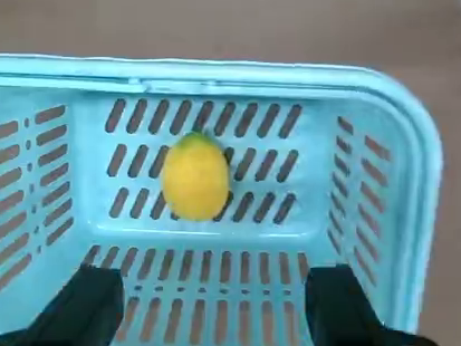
Side to side, the width of the yellow fruit is about 67 mm.
Measured from the camera, the closer of the yellow fruit and the blue basket is the blue basket.
